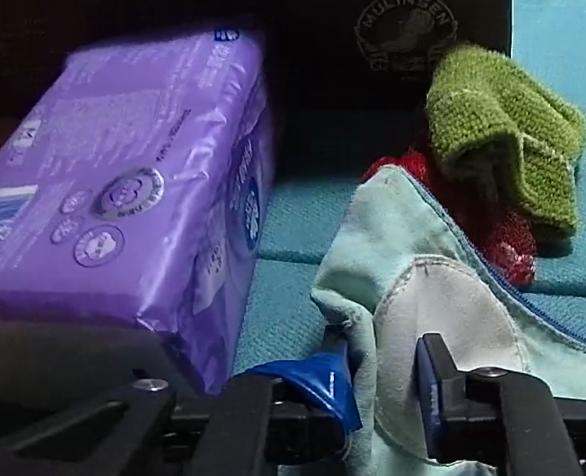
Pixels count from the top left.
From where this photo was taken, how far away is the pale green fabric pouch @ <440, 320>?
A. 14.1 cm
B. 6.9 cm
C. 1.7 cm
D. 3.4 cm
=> A
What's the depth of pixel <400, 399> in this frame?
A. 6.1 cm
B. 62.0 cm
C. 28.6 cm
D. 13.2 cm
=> D
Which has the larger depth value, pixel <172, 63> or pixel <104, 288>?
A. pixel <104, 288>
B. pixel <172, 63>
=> B
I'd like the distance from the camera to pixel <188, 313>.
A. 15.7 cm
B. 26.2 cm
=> A
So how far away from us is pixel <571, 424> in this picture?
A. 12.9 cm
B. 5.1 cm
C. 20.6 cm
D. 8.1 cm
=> D
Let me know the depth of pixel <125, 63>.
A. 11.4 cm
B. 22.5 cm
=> B
